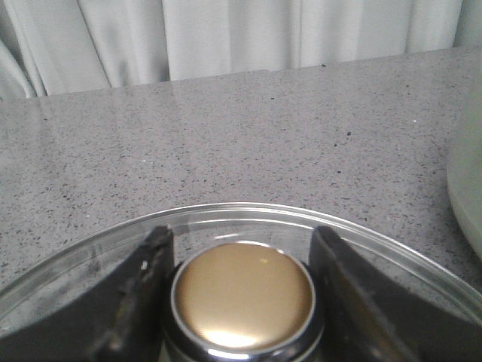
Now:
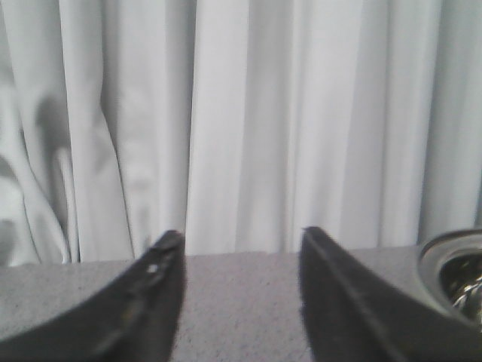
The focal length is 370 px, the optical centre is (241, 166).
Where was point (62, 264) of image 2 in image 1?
[26, 99]
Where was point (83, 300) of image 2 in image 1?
[50, 130]
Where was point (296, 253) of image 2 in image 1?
[305, 67]
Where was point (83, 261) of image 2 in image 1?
[50, 94]
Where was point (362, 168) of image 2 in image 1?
out of view
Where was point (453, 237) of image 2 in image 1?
out of view
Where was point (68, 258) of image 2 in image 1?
[33, 92]
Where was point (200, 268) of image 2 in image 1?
[190, 90]
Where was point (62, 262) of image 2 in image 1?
[27, 97]
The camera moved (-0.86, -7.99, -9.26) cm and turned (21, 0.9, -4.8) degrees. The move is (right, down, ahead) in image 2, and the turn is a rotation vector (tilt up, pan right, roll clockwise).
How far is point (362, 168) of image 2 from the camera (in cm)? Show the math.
In image 1: out of view, so can't triangulate
Estimated depth ≈ 61.0 cm
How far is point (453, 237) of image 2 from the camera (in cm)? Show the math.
In image 1: out of view, so can't triangulate
Estimated depth ≈ 32.6 cm
